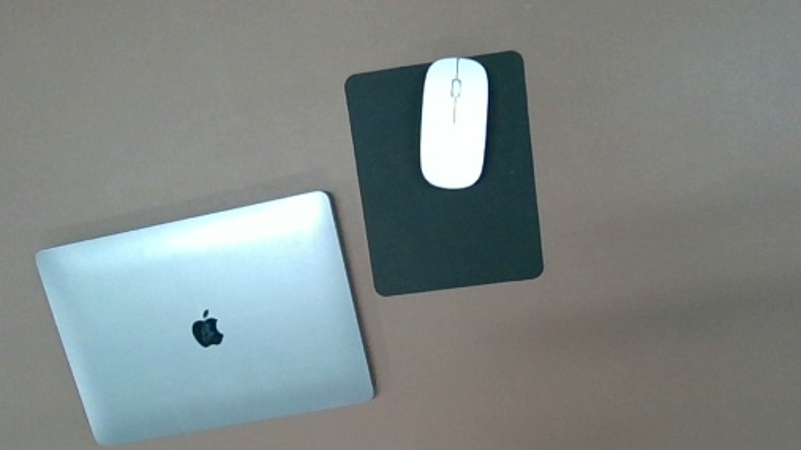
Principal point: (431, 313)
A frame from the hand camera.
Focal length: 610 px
Identify the silver laptop and give its position relative to the camera as x, y, z in centimetres, using the axes x right, y down, z forward. (-21.6, 0.8, 60.7)
Taking the camera as the origin, where is the white mouse? Express it as x, y, z in centimetres along x right, y down, z forward. (2.1, -19.9, 53.6)
